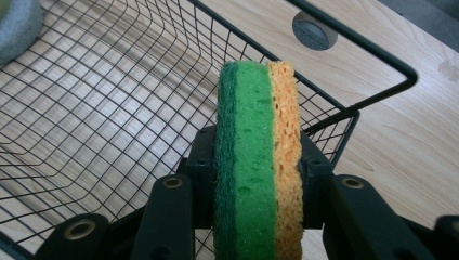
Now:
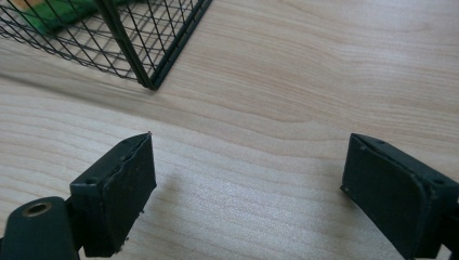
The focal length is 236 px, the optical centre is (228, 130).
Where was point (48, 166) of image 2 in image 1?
out of view
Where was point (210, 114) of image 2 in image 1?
out of view
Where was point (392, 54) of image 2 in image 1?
out of view
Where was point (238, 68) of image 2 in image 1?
out of view
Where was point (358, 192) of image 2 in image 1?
on the gripper
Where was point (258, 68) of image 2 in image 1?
out of view
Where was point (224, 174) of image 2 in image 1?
out of view
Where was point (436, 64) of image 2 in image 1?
out of view
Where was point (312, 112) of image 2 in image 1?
out of view
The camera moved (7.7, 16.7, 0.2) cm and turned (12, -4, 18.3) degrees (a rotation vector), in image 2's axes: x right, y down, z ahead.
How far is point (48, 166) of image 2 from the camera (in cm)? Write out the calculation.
In image 1: out of view, so can't triangulate
Depth by eye ≈ 11.4 cm
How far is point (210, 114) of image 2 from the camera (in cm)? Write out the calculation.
In image 1: out of view, so can't triangulate
Depth by eye ≈ 12.4 cm
